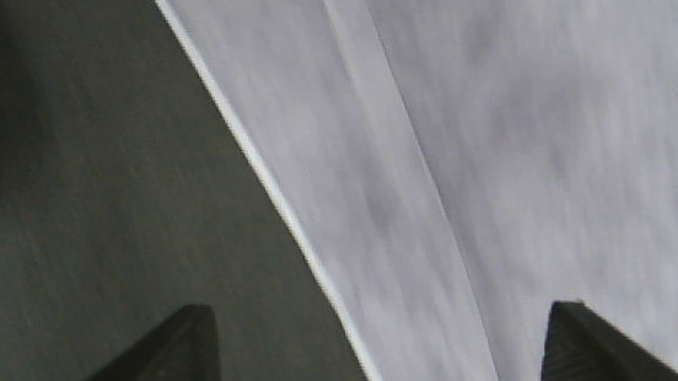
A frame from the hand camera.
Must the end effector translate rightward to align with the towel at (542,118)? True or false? True
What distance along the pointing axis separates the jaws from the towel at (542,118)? Approximately 7.3 in
